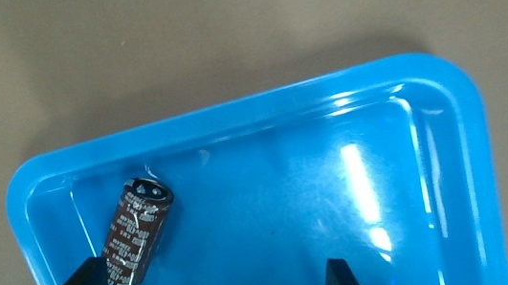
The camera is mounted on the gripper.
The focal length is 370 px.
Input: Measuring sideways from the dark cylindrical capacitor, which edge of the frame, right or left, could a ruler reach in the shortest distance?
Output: Left.
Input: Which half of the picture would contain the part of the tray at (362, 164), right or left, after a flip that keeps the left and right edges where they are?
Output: Right.
